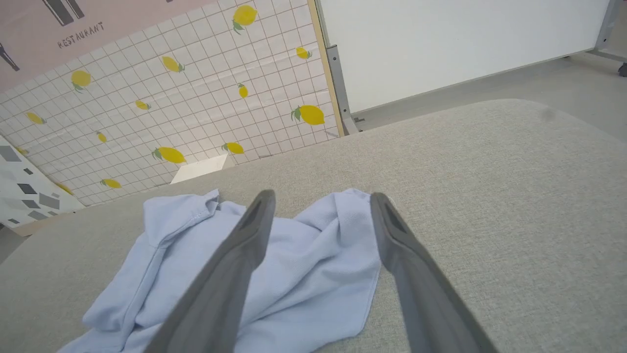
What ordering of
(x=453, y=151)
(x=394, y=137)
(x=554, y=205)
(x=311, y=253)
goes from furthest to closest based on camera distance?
(x=394, y=137)
(x=453, y=151)
(x=554, y=205)
(x=311, y=253)

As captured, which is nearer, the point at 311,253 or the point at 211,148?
the point at 311,253

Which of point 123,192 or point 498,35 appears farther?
point 123,192

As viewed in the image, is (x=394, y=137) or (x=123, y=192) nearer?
(x=394, y=137)

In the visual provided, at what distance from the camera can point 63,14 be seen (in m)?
0.60

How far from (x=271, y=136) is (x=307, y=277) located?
72.3cm

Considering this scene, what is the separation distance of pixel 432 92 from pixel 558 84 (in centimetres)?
45.2

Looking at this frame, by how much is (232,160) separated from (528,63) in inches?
48.16

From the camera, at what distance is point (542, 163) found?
260mm

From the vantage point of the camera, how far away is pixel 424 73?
934 millimetres

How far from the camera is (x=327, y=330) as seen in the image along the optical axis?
0.19 meters

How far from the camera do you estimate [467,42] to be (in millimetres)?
869

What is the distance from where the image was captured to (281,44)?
2.261ft

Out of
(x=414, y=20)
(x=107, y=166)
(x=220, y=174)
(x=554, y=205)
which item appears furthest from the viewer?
(x=107, y=166)

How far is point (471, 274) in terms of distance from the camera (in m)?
0.19

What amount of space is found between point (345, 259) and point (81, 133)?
1074mm

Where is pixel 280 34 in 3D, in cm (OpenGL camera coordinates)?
(-9.2, 40.1, -67.3)

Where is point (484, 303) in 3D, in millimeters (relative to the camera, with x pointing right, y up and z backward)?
(126, -94, -175)

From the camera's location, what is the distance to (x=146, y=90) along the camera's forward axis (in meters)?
0.75

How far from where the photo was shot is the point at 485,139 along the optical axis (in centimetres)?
31.1

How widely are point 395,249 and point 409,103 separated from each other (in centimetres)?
102.6

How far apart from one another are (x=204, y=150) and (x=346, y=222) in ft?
2.71

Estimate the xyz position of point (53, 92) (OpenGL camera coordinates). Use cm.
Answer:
(-83.5, 27.0, -72.9)
